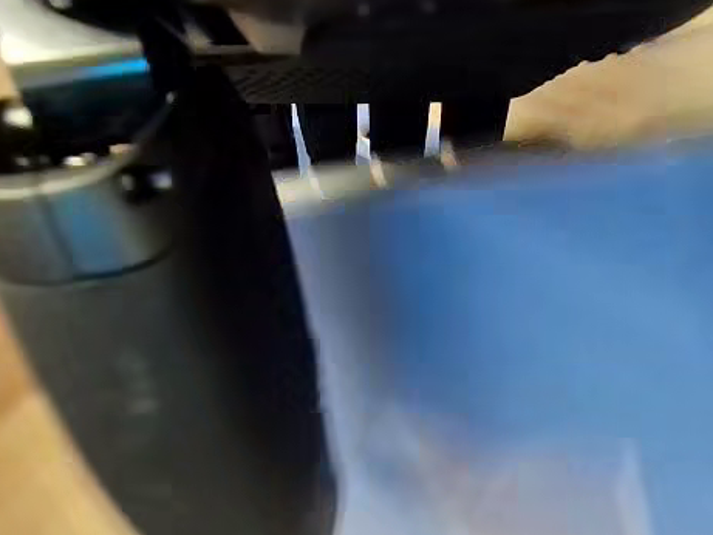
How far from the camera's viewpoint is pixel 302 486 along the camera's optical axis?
81 millimetres

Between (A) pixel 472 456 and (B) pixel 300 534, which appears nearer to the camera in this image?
(B) pixel 300 534

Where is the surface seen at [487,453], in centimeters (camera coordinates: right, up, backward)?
(3.2, -4.5, -11.4)

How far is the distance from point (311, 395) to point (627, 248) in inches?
2.39

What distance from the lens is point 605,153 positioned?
74mm

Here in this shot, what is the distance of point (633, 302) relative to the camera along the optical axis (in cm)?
8.4

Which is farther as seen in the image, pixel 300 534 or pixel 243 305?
pixel 300 534

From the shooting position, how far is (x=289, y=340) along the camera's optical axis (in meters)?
0.07

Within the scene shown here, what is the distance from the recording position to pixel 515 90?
71 millimetres

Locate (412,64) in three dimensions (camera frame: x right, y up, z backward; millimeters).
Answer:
(7, 27, -60)

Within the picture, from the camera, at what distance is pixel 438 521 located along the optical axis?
13.1cm

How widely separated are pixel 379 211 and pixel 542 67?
0.124 ft

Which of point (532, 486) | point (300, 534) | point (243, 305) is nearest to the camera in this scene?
point (243, 305)

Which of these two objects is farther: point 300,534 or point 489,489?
point 489,489

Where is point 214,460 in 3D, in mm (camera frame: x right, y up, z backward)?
(-20, -27, -67)

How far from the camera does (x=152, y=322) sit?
0.05 m

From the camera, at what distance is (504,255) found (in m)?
0.09

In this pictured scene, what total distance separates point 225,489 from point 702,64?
0.515 ft

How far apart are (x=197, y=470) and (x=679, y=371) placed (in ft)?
0.29

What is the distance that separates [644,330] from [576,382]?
18 millimetres

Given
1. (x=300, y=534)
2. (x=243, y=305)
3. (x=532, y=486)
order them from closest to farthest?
(x=243, y=305) → (x=300, y=534) → (x=532, y=486)

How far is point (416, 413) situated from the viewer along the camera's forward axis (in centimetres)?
11.5
